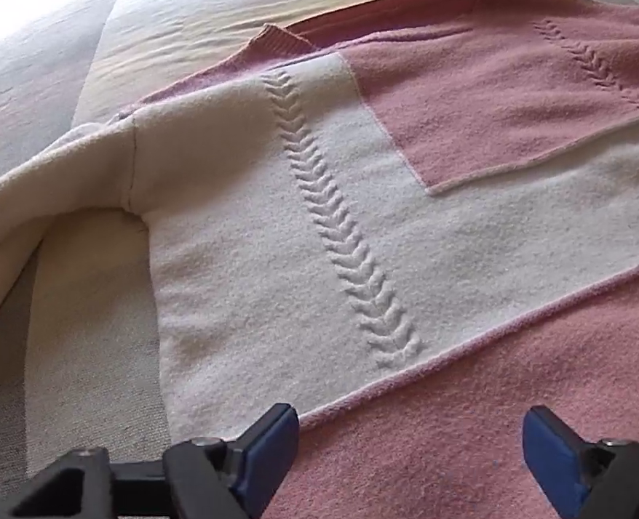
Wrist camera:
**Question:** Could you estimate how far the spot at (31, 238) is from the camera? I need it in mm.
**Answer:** 300 mm, roughly.

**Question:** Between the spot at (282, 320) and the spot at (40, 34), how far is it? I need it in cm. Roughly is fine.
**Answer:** The distance is about 68 cm.

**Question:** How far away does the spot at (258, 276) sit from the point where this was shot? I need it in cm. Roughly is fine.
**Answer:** 26 cm.

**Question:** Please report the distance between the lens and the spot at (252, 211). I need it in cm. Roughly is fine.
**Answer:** That's 30 cm.

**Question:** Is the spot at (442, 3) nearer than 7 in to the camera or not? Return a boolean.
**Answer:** False

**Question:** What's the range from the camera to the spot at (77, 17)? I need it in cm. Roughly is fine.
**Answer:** The depth is 68 cm.

